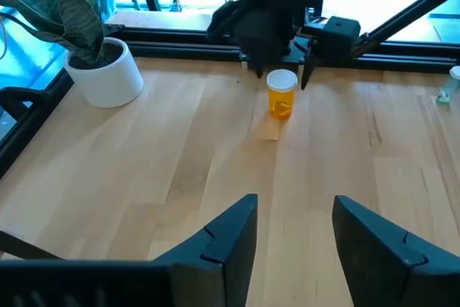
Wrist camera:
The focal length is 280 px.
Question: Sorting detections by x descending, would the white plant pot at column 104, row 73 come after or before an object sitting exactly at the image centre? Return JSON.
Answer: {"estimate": "after"}

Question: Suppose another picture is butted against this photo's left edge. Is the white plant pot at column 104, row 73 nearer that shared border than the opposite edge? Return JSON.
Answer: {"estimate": "yes"}

